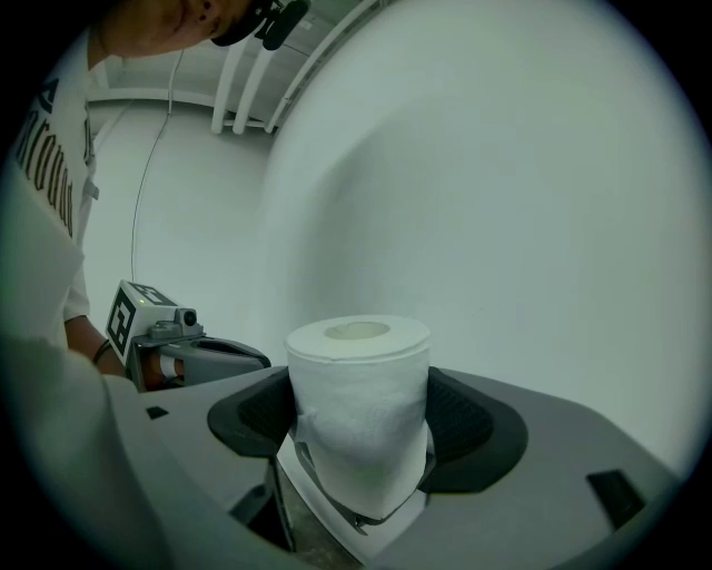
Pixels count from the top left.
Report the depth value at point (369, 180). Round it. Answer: 24 cm
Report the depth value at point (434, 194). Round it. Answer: 17 cm
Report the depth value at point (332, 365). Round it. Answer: 6 cm
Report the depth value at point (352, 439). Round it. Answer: 6 cm
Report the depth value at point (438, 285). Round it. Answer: 16 cm
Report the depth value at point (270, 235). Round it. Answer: 67 cm
